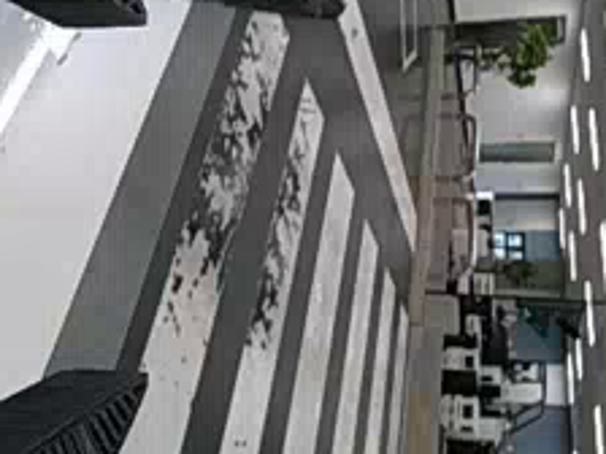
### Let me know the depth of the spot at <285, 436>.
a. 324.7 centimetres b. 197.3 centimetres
a. 324.7 centimetres

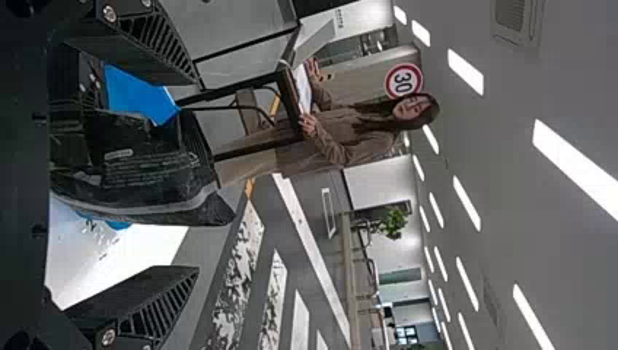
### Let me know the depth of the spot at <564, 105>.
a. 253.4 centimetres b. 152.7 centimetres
a. 253.4 centimetres

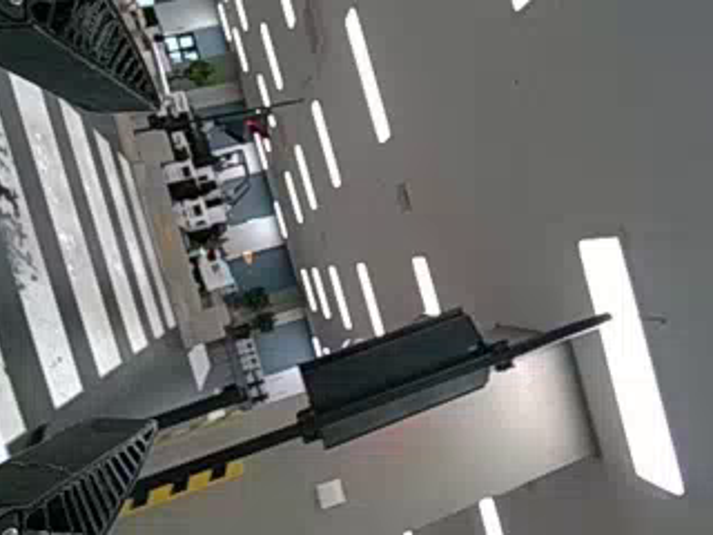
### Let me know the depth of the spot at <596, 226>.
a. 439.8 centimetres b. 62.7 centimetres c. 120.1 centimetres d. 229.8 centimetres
d. 229.8 centimetres

